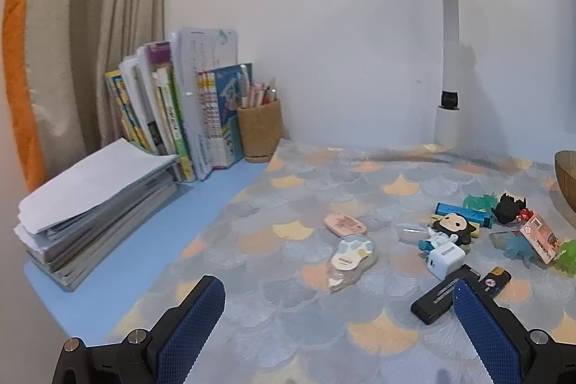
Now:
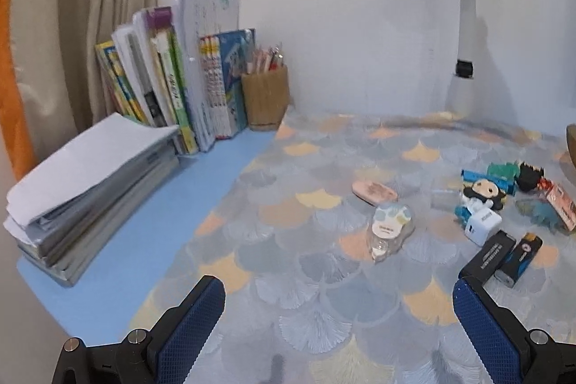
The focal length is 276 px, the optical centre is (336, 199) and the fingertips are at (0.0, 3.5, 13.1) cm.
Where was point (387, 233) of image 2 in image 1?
[344, 264]
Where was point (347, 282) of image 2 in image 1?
[301, 308]
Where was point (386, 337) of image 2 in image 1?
[326, 361]
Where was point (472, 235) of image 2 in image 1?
[433, 269]
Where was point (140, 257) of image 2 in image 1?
[131, 272]
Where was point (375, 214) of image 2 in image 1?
[338, 246]
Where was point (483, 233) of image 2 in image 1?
[443, 267]
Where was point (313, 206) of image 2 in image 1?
[285, 237]
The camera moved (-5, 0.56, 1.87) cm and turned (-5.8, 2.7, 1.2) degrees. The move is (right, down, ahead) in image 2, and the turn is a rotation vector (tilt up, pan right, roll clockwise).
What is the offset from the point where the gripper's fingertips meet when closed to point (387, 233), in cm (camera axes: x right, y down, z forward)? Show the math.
In image 1: (344, 264)
Lens distortion: small
Corrected for the turn = (344, 264) rotated by (5.8, -2.7, -1.2) degrees = (332, 235)
Disparity in x = 332 - 387 = -55 px
Pixels from centre = 332 - 336 = -4 px
Depth = (focal length · move right - pixels from centre · move ahead) / disparity = (276 · (-5) - (-4) · 1.87) / (-55) = (-1380 - (-7.48)) / (-55) = -1372.52 / (-55) = 25.0 cm
Right of the camera = (x - centre x) · depth / focal length = (387 - 336) · 25.0 / 276 = 4.6 cm
Down from the camera = (y - centre y) · depth / focal length = (233 - 199) · 25.0 / 276 = 3.1 cm
Offset = (right, down, depth) - fingertips = (4.6, 3.1, 25.0) - (0.0, 3.5, 13.1) = (4.6, -0.4, 11.9) cm
Between the fingers? no
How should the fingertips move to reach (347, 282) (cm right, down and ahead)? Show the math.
In image 1: (301, 308)
Lens distortion: small
Corrected for the turn = (301, 308) rotated by (5.8, -2.7, -1.2) degrees = (291, 278)
Disparity in x = 291 - 347 = -56 px
Pixels from centre = 291 - 336 = -45 px
Depth = (focal length · move right - pixels from centre · move ahead) / disparity = (276 · (-5) - (-45) · 1.87) / (-56) = (-1380 - (-84.15)) / (-56) = -1295.85 / (-56) = 23.1 cm
Right of the camera ≈ 0.9 cm
Down from the camera ≈ 7.2 cm
Offset = (right, down, depth) - fingertips = (0.9, 7.2, 23.1) - (0.0, 3.5, 13.1) = (0.9, 3.7, 10.0) cm
Between the fingers? no
